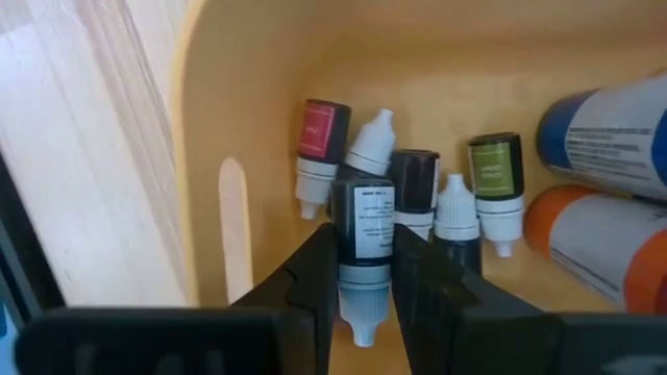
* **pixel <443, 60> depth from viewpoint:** 13 centimetres
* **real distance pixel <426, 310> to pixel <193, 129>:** 6 centimetres
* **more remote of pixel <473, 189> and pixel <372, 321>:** pixel <473, 189>
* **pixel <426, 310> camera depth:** 7 centimetres
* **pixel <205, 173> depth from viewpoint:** 8 centimetres
